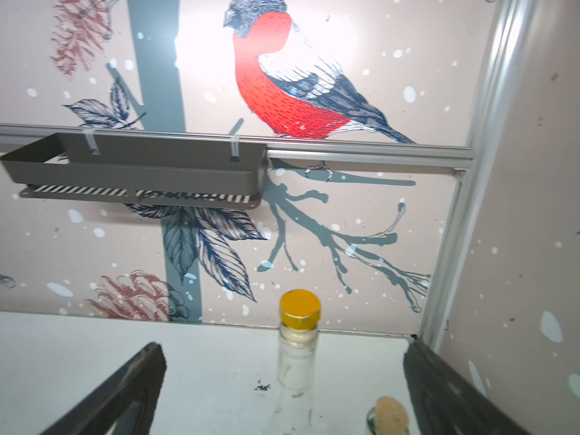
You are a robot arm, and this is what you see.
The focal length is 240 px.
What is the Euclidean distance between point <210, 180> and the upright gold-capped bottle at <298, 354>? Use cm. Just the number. 26.6
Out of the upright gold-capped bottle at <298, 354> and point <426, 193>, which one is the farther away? point <426, 193>
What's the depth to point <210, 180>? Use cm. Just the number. 36.1
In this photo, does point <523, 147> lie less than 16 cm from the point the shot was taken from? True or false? False.
